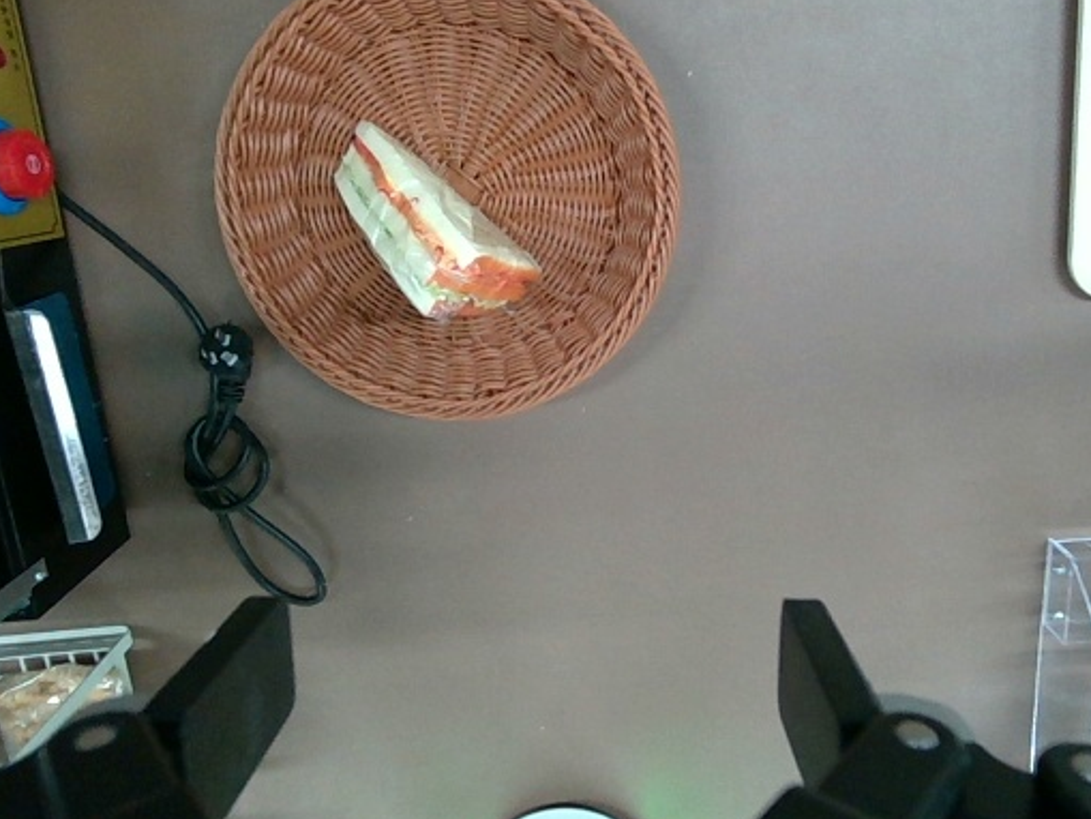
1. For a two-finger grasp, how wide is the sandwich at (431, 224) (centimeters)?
Probably around 6.7 centimeters.
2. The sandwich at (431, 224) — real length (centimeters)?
Maybe 14.3 centimeters.
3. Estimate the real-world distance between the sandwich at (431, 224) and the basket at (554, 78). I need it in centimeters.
Estimated: 14.1 centimeters.
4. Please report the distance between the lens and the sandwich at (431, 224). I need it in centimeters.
About 47.7 centimeters from the camera.
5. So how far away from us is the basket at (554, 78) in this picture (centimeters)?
Close to 54.4 centimeters.
